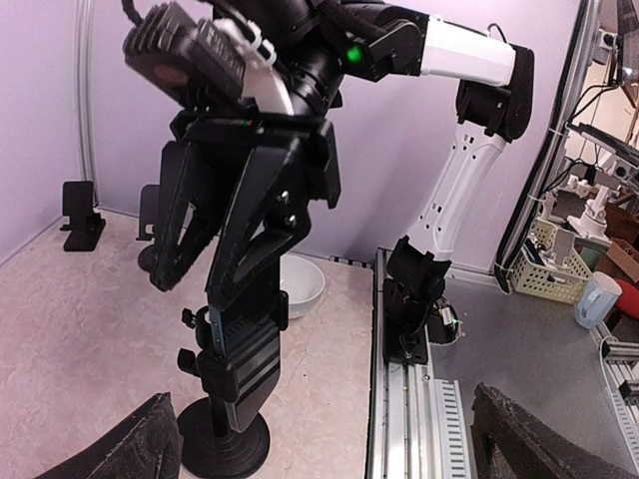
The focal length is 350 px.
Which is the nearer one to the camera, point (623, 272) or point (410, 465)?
point (410, 465)

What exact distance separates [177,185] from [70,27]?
733 mm

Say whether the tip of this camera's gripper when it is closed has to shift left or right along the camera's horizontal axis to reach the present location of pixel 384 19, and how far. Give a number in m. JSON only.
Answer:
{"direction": "right", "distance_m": 0.047}

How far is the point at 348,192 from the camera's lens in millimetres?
715

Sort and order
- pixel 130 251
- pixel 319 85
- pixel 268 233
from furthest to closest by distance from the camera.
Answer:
pixel 130 251 → pixel 319 85 → pixel 268 233

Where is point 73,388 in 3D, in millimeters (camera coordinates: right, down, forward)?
(-320, 192, 351)

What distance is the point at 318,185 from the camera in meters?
0.191

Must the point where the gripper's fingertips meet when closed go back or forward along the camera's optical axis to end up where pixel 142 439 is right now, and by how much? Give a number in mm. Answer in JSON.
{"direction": "back", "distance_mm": 21}

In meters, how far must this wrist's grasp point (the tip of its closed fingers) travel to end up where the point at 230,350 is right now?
0.119

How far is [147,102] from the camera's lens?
2.158 ft

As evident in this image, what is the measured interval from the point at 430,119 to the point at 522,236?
1.052 feet

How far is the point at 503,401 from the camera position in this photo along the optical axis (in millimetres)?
79

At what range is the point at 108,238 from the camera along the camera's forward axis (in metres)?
0.634

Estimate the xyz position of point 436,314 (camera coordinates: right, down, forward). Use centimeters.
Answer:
(20.9, 13.4, 60.3)

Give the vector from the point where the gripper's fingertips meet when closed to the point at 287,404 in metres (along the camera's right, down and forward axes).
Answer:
(-0.043, 0.157, 0.318)

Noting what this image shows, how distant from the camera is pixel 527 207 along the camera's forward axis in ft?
2.122

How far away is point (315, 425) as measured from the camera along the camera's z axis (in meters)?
0.393

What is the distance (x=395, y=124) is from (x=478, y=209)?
0.252 metres

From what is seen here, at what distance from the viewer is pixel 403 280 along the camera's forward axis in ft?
1.659

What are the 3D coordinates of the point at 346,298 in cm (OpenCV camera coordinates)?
(4.6, 10.3, 61.1)

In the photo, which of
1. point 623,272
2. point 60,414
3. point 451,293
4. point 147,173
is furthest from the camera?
point 623,272

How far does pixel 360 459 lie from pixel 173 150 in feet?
1.244

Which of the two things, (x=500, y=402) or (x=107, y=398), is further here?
(x=107, y=398)

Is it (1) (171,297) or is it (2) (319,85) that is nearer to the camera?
(2) (319,85)

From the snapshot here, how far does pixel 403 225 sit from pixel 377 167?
0.140 meters

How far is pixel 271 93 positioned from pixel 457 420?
1.507ft

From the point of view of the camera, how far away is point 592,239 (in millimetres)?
990
